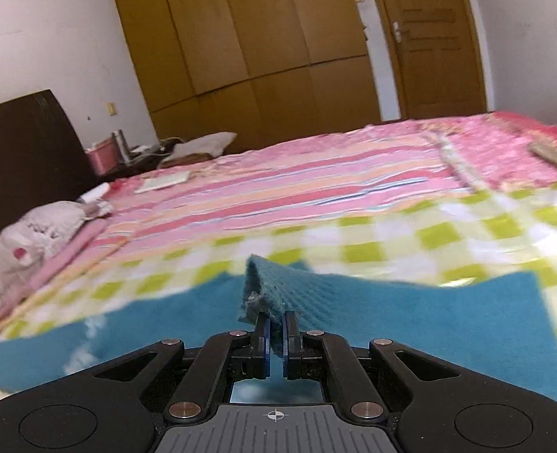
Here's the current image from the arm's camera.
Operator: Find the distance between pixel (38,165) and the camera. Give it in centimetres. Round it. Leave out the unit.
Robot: 102
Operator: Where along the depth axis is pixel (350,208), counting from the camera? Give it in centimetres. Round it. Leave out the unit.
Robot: 55
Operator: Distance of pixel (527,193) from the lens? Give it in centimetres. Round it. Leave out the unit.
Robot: 43
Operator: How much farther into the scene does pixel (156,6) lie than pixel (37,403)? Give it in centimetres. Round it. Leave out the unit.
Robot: 170
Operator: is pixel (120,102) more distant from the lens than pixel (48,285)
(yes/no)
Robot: yes
